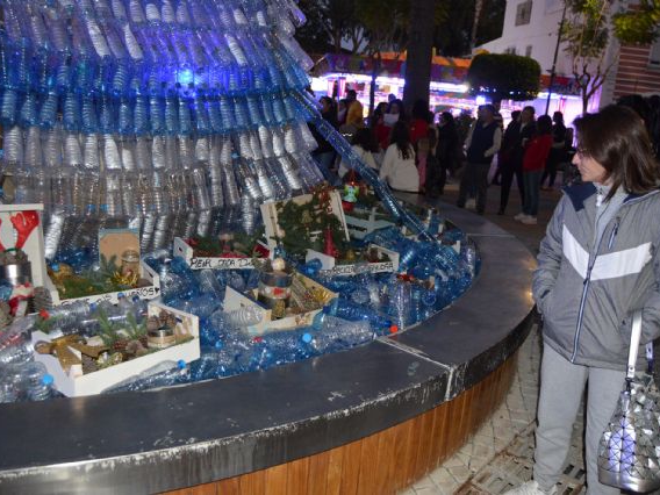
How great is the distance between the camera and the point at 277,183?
4.67 m

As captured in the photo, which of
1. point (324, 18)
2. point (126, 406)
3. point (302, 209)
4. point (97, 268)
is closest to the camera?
point (126, 406)

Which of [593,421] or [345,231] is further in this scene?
[345,231]

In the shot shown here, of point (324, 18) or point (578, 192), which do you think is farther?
point (324, 18)

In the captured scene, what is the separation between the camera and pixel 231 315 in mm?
3129

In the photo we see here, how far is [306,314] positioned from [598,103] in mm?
26728

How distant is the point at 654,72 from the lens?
25909 mm

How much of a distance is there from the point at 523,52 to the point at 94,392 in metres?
33.8

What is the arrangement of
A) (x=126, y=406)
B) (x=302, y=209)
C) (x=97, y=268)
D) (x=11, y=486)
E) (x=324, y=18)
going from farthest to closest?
(x=324, y=18) → (x=302, y=209) → (x=97, y=268) → (x=126, y=406) → (x=11, y=486)

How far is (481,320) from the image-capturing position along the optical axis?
3.23 m

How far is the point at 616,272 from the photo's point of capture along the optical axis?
7.28 feet

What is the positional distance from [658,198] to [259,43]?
2922 mm

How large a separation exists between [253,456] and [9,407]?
880 mm

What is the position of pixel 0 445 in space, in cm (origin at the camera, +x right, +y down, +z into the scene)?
(-105, 63, 185)

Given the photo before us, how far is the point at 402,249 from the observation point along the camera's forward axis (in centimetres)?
466

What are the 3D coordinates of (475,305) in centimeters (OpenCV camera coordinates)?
(86, 34, 346)

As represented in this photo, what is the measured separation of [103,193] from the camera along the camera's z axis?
393cm

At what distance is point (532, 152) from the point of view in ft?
28.8

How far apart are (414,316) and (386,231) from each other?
1.33m

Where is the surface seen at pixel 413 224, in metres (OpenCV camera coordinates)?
(0.69, -0.19, 4.86)

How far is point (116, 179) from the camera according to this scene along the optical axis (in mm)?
3928

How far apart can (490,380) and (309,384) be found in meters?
1.25

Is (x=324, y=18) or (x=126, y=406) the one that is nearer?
(x=126, y=406)
